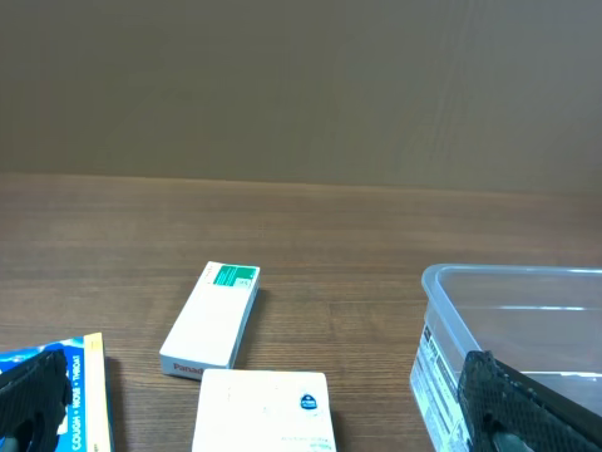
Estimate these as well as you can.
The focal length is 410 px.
Question: Tell me which of pixel [23, 416] and pixel [156, 187] is more distant from the lens. Answer in a sentence.
Answer: In terms of distance to the camera, between pixel [23, 416] and pixel [156, 187] the larger belongs to pixel [156, 187].

Question: Camera distance of pixel [507, 224]? Round it. Answer in a sentence.
Answer: Along the camera's viewing axis, pixel [507, 224] is 58 cm out.

Question: dist pixel [82, 172] to pixel [62, 33]? Round it. Answer in a sentence.
Answer: A string stretched from pixel [82, 172] to pixel [62, 33] would measure 19 cm.

Question: closer to camera: pixel [62, 33] or pixel [117, 148]? Answer in a sentence.
Answer: Pixel [62, 33] and pixel [117, 148] differ in depth, and the closer of them is pixel [62, 33].

Question: Distance from pixel [507, 224] to pixel [275, 29]? Round it. Answer in a sentence.
Answer: Taking depth into account, pixel [275, 29] and pixel [507, 224] are 40 cm apart.

Question: distance camera pixel [82, 172]
Round it. Answer in a sentence.
Answer: Relative to the camera, pixel [82, 172] sits at a depth of 58 cm.

Question: What's the spatial distance between pixel [23, 416] and pixel [156, 187]? Round it. Answer in a sentence.
Answer: The distance separating pixel [23, 416] and pixel [156, 187] is roughly 53 cm.

Question: Let me know the depth of pixel [275, 29]. Round it. Answer in a sentence.
Answer: From the viewpoint of this photo, pixel [275, 29] is 52 cm away.

